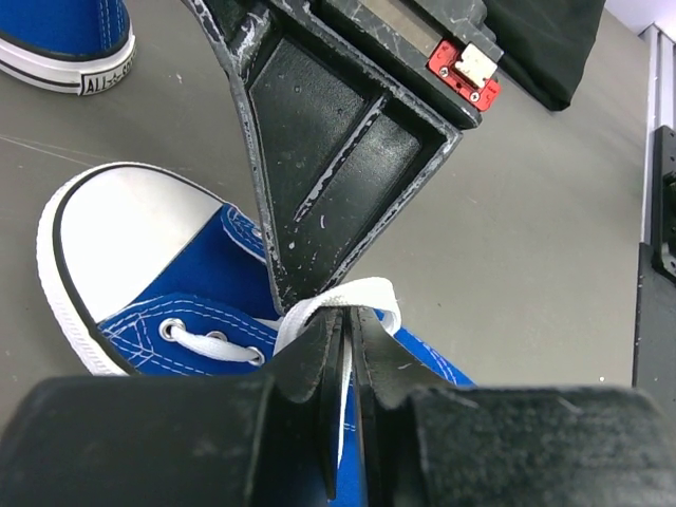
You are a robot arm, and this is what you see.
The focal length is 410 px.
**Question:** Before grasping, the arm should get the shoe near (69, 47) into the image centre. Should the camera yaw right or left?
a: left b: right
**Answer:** a

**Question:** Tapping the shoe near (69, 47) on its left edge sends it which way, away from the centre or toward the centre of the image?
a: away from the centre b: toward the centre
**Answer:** b

